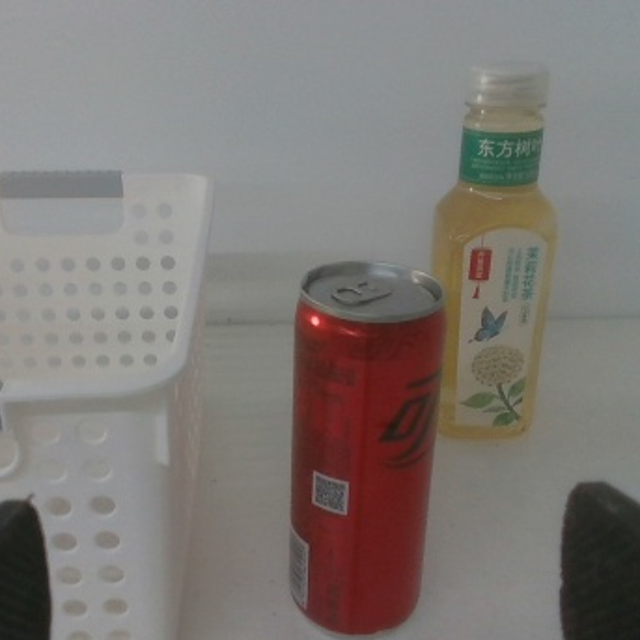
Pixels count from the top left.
Q: If I tell a helper to swap the yellow tea bottle at (499, 262) with the dustbin, in which direction would they carry the yellow tea bottle at (499, 262) across the image, left or right?
A: Left.
Q: If a push sent the dustbin sliding away from the yellow tea bottle at (499, 262), which direction would it head from the camera's viewpoint, left or right?
A: Left.
